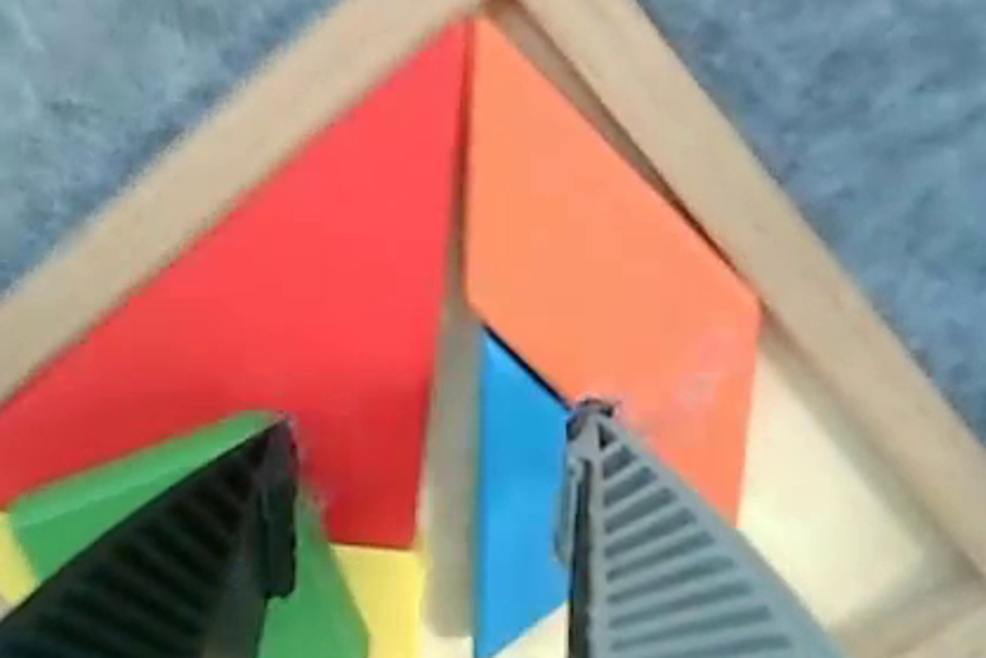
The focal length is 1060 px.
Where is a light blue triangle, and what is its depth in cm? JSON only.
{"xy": [517, 574], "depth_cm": 13.7}
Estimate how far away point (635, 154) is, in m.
0.124
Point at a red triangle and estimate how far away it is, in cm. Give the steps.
Location: (303, 303)
Opposite edges: (183, 255), (414, 526)
Size in pixels = sqrt((414 - 183)^2 + (526 - 255)^2) = 356 px
Physical size ≈ 4.5 cm
Distance from the camera = focal length * physical size / size in pixels = 1060 * 4.5 / 356 = 13.4 cm
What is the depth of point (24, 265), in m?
0.139
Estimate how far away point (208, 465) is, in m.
0.117
